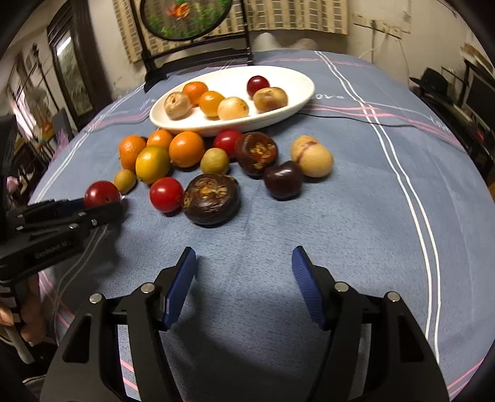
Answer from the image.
- Estimate the distance from the camera to the dark brown wrinkled fruit @ [256, 151]. Give it in centimeters. Tell me briefly.
- About 16.1 centimetres.
- What is the length of the pale yellow fruit @ [313, 158] at its widest or tallest, whichever is longer in centimeters? Tell me briefly.
- Approximately 4.0 centimetres.
- So how far away from us is the pale yellow fruit @ [313, 158] in this picture in centimeters? Answer in a sentence.
- Its depth is about 14.1 centimetres.
